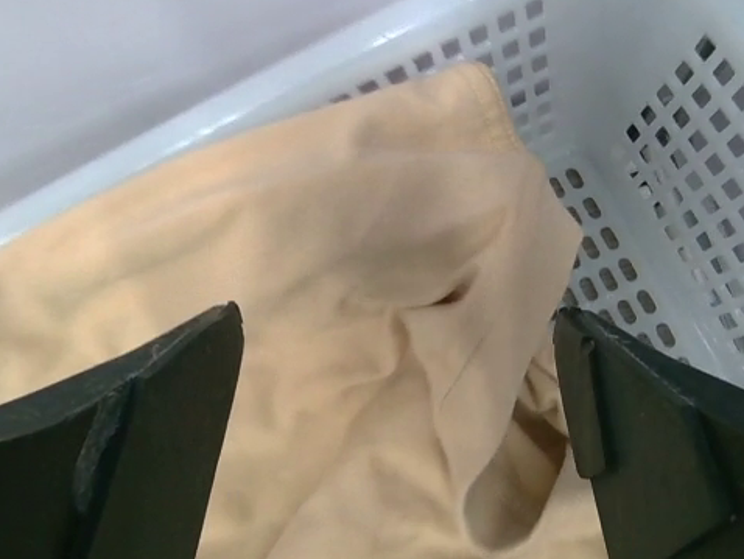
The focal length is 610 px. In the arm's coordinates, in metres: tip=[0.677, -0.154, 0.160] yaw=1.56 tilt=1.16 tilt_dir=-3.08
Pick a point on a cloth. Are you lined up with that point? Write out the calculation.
Cloth: at (385, 234)
Where the gripper would land, going straight down: (423, 347)
Offset right in the picture ≈ -0.009 m
Offset up in the picture ≈ 0.032 m
Picture right, in the arm's axes = (cos(yaw), sin(yaw)) = (cos(1.56), sin(1.56)) = (0.011, 1.000)
Picture up, in the arm's axes = (-sin(yaw), cos(yaw)) = (-1.000, 0.011)
Move = offset right × picture right + offset up × picture up = -0.009 × (0.011, 1.000) + 0.032 × (-1.000, 0.011) = (-0.032, -0.009) m
Goal = tip + move = (0.677, -0.154) + (-0.032, -0.009) = (0.645, -0.163) m
Distance to move = √((-0.032)² + (-0.009)²) = 0.033 m
Lined up (within 0.02 m)? 0.033 ≥ 0.02, so no
